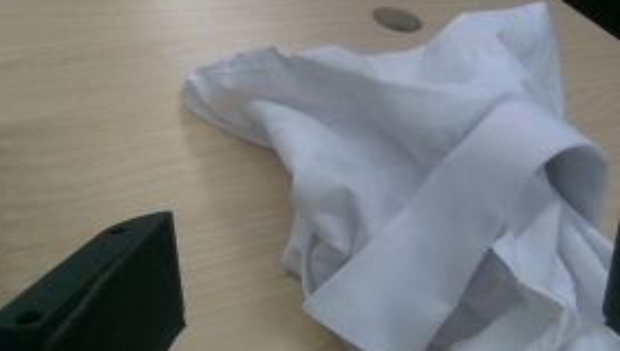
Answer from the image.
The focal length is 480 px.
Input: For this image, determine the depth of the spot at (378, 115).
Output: 211 millimeters
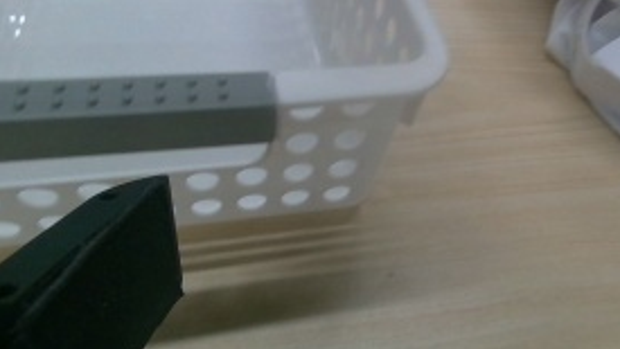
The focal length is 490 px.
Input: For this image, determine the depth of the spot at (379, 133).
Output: 141 millimeters
